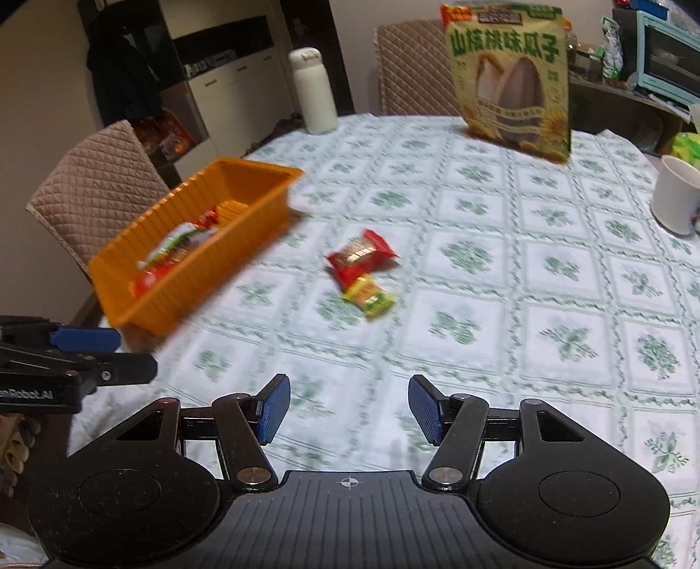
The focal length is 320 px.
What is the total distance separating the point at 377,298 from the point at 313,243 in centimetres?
12.4

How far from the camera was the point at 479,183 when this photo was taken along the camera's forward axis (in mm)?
387

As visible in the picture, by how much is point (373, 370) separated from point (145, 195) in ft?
3.307

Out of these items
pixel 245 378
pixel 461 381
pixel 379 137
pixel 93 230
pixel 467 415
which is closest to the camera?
pixel 467 415

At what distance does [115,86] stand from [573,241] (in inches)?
95.20

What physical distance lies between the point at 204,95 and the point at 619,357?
101.04 inches

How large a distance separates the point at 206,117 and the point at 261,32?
1177mm

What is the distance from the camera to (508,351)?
0.766 ft

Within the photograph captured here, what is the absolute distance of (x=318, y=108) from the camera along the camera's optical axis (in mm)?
569

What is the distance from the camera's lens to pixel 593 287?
249mm

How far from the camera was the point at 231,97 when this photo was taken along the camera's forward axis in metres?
2.066

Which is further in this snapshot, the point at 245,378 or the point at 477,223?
the point at 477,223

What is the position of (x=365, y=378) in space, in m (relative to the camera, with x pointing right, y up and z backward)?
(0.012, -0.057, -0.245)

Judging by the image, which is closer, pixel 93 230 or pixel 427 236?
pixel 427 236

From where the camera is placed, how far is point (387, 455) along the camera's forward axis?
203 millimetres

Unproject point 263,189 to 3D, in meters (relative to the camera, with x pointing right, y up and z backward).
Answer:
(-0.116, 0.152, -0.412)

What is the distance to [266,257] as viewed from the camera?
1.202ft

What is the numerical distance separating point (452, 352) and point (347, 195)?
10.41 inches

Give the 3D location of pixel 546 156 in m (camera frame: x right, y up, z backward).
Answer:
(0.306, 0.228, -0.404)

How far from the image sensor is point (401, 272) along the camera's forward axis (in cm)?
30.9

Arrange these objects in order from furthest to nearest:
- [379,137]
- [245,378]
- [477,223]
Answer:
[379,137]
[477,223]
[245,378]

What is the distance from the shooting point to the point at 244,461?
0.200 ft

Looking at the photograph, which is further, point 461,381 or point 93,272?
point 93,272
